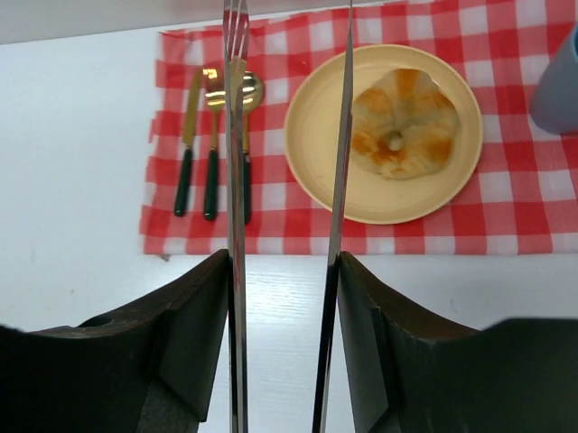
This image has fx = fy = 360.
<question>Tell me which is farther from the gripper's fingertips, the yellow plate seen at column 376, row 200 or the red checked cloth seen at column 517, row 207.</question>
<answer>The red checked cloth</answer>
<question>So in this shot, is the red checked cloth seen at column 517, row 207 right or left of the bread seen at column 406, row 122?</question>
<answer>Right</answer>
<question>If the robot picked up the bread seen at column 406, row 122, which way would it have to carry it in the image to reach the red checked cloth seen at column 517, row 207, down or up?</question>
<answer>Down</answer>
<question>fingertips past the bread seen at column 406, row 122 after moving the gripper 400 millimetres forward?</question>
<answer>Yes</answer>
